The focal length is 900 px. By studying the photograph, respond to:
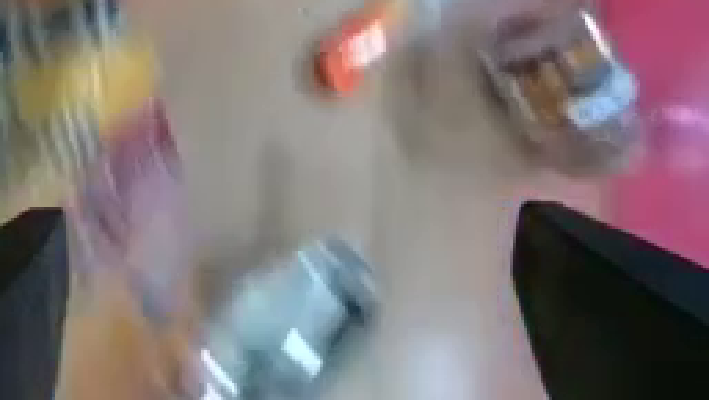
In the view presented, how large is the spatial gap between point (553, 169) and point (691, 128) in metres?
0.062

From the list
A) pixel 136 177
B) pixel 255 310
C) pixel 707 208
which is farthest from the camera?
pixel 707 208

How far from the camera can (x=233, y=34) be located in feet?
0.840

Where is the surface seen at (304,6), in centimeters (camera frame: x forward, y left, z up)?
(27.6, 1.6, 6.0)

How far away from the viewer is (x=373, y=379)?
279mm

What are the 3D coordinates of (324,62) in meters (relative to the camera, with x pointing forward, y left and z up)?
(0.274, 0.010, 0.042)

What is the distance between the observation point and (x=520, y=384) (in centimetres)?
32.4

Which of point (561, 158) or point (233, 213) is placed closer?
point (233, 213)

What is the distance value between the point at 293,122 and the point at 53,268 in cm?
17.7

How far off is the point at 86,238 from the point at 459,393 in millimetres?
160

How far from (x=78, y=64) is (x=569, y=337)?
11.3 centimetres

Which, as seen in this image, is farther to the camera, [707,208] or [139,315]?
[707,208]

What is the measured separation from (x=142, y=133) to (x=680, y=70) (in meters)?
0.248

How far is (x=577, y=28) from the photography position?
12.04 inches

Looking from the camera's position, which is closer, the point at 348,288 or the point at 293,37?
the point at 348,288

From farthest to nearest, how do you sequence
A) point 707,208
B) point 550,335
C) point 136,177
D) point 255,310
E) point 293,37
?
point 707,208 > point 293,37 > point 255,310 > point 136,177 > point 550,335

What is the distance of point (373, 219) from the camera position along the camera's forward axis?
11.23 inches

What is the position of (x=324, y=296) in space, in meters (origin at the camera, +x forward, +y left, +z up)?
(0.242, 0.009, -0.025)

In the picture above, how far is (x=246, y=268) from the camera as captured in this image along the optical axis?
0.823 feet

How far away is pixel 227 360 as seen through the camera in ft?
0.758

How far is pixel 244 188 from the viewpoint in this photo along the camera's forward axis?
25.3 cm

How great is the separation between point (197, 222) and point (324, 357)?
0.160ft

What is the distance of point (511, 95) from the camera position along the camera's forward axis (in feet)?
1.045
